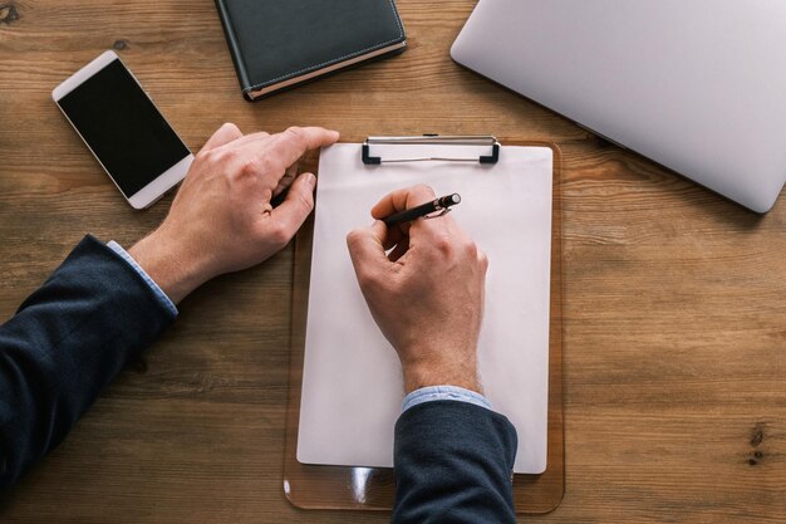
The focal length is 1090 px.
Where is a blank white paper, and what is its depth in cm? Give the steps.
Position in the image: (360, 347)
Edge pixels: (343, 463), (506, 148)
Size in the image = √((506 − 343)² + (463 − 148)²) = 355 px
Physical size ≈ 31.0 cm
Distance from the camera = focal length × physical size / size in the image = 1090 × 31.0 / 355 = 95.2 cm
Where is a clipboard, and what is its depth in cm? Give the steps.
Position in the image: (382, 479)
Edge pixels: (359, 505), (529, 143)
Size in the image = √((529 − 359)² + (505 − 143)²) = 400 px
Physical size ≈ 34.7 cm
Distance from the camera = focal length × physical size / size in the image = 1090 × 34.7 / 400 = 94.6 cm
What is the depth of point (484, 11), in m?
0.981
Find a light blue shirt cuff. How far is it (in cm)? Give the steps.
Position in the image: (443, 396)
Edge pixels: (404, 397), (487, 400)
Size in the image = √((487 − 404)² + (400 − 397)²) = 83 px
Physical size ≈ 6.7 cm
Distance from the camera = focal length × physical size / size in the image = 1090 × 6.7 / 83 = 88.0 cm
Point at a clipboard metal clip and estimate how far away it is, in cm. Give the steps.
Position in the image: (432, 142)
Edge pixels: (363, 148), (500, 146)
Size in the image = √((500 − 363)² + (148 − 146)²) = 137 px
Physical size ≈ 12.3 cm
Distance from the camera = focal length × physical size / size in the image = 1090 × 12.3 / 137 = 97.9 cm
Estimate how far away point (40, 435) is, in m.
0.907
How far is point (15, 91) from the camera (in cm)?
101.8
